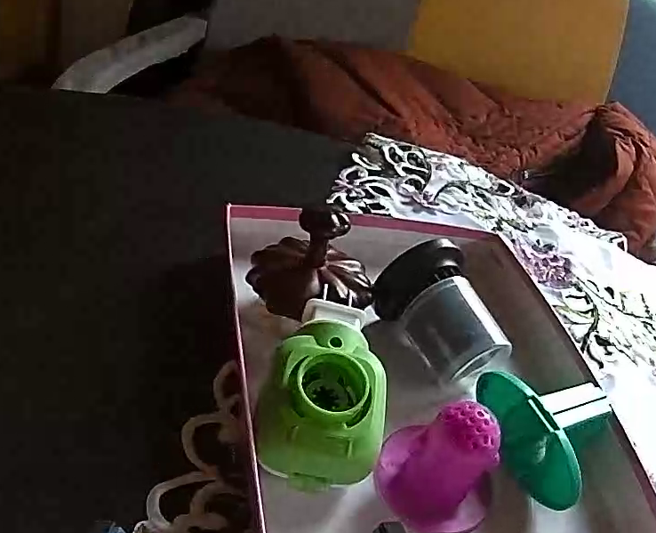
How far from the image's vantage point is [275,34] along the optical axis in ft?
3.147

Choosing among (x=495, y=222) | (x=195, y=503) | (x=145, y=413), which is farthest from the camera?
(x=495, y=222)

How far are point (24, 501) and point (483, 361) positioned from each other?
0.701 ft

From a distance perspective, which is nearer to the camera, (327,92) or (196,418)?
(196,418)

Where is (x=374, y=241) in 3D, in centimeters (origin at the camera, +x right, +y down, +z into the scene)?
(2.9, -1.6, 34.6)

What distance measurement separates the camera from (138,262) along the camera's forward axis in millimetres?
303

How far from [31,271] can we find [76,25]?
1278 mm

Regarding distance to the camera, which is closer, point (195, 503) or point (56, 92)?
point (195, 503)

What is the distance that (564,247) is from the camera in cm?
46.1

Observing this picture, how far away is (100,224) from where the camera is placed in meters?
0.326

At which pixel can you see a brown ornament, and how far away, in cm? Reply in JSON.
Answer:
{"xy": [312, 268], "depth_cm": 26.5}

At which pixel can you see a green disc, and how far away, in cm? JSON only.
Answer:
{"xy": [540, 438], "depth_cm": 22.1}

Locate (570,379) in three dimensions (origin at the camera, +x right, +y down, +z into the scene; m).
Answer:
(0.137, 0.056, 0.280)

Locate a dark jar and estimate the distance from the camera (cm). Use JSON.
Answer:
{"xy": [441, 317], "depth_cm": 26.0}

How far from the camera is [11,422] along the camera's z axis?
197 millimetres

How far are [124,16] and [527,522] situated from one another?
4.633 feet

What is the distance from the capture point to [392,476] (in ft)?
0.711

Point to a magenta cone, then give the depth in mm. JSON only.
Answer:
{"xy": [436, 477], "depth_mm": 204}

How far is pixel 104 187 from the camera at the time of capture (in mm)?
364

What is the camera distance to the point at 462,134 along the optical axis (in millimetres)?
751
